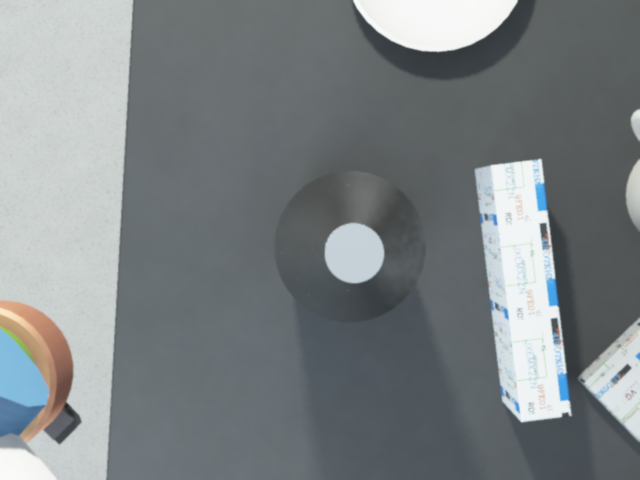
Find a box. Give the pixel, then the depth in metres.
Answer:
[523, 290], 0.782 metres

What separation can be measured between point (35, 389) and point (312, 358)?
45.4 centimetres

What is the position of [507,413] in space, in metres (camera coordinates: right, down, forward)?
(0.150, 0.138, 0.868)

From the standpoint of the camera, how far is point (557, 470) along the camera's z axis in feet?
2.855

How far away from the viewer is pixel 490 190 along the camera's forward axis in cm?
79.6

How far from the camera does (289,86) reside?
859 millimetres

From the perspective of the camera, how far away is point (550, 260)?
0.781m

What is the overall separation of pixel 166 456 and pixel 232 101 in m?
0.287

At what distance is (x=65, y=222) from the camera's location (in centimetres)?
180.1

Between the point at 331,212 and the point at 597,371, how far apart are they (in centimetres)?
34.6

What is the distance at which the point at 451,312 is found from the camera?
2.839ft

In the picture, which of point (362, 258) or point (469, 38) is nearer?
point (362, 258)

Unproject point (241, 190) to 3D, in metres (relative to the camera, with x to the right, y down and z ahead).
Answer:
(-0.062, -0.039, 0.862)

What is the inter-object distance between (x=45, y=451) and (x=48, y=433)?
1.274 meters

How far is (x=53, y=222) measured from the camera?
5.909ft

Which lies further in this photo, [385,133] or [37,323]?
[385,133]

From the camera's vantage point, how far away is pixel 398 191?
24.68 inches

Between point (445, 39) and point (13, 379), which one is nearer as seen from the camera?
point (13, 379)
